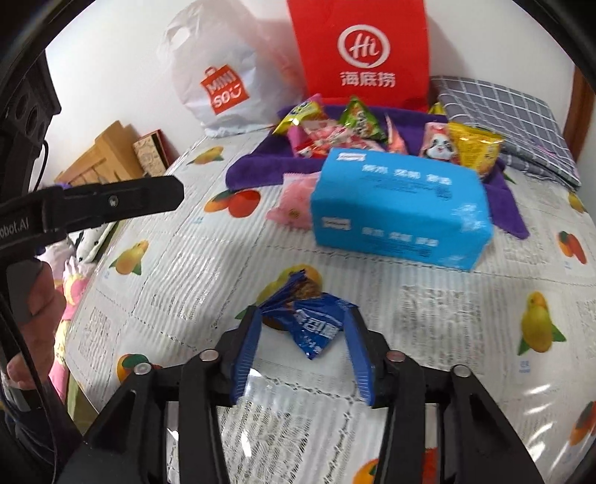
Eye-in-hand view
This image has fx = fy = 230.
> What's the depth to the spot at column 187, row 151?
Estimated at 44.4 cm.
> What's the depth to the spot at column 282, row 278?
Estimated at 20.5 cm.
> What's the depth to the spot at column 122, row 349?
Estimated at 17.7 cm.
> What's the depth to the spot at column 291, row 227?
Estimated at 24.1 cm.
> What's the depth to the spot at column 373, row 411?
Estimated at 12.5 cm.
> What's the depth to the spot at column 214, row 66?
Estimated at 29.6 cm.
